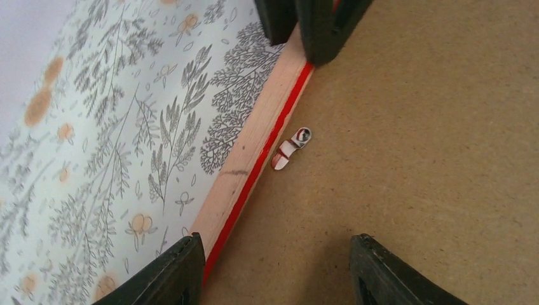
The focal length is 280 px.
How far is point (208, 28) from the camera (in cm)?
19.1
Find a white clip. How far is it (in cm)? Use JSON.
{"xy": [292, 144], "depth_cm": 12.3}
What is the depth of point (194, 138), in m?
0.165
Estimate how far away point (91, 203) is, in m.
0.189
